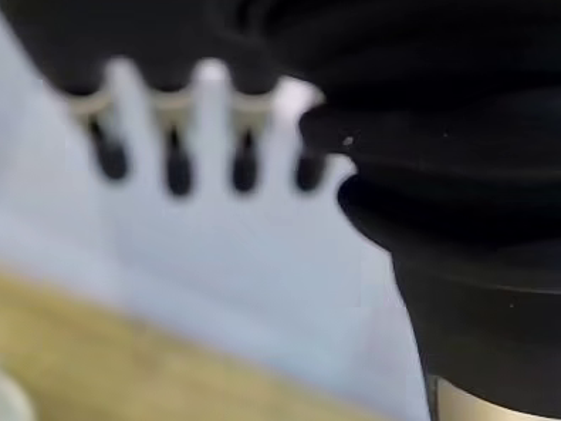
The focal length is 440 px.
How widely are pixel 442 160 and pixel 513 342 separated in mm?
37

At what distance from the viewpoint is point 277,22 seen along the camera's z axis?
0.229 ft

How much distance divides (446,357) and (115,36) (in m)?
0.089

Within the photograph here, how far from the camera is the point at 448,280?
0.254ft

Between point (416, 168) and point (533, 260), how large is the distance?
0.066ft

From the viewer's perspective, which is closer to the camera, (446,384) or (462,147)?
(462,147)

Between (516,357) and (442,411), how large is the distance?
24 mm

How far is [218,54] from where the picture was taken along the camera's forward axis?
0.093 meters

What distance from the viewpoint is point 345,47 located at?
6.7 cm

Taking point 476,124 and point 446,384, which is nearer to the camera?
point 476,124

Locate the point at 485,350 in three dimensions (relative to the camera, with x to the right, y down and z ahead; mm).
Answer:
(36, 25, 81)

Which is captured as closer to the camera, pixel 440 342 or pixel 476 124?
pixel 476 124

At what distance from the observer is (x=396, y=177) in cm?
7.4

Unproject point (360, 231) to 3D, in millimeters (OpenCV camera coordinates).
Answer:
(14, 4, 80)

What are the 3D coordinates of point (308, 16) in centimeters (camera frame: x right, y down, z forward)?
(0.4, -2.6, 6.6)

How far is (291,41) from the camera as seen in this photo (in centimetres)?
7.0

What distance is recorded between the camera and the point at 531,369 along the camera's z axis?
0.256 ft

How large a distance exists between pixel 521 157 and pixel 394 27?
0.023 meters

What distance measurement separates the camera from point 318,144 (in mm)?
77

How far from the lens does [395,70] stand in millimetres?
65

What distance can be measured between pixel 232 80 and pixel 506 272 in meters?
0.073
